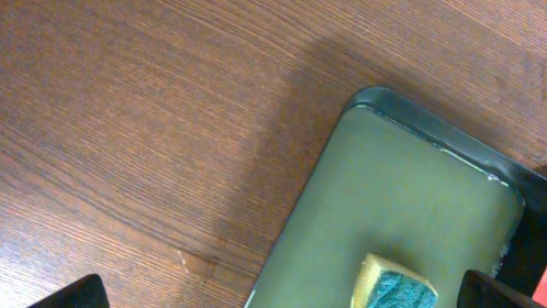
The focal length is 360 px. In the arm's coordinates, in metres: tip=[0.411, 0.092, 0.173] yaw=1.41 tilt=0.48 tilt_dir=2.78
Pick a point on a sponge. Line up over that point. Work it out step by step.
Sponge: pixel (395, 296)
Going straight down, the gripper lands at: (260, 212)
Error right in the picture ≈ 0.097 m
Error up in the picture ≈ -0.057 m
Picture right, in the arm's axes = (cos(yaw), sin(yaw)) = (cos(1.41), sin(1.41)) = (0.160, 0.987)
Picture up, in the arm's axes = (-sin(yaw), cos(yaw)) = (-0.987, 0.160)
Move = error right × picture right + error up × picture up = 0.097 × (0.160, 0.987) + (-0.057) × (-0.987, 0.160) = (0.072, 0.087) m
Target = tip + move = (0.411, 0.092) + (0.072, 0.087) = (0.483, 0.179) m
Distance to move = √(0.072² + 0.087²) = 0.113 m
Lined up before moving (within 0.02 m)? 0.113 ≥ 0.02, so no
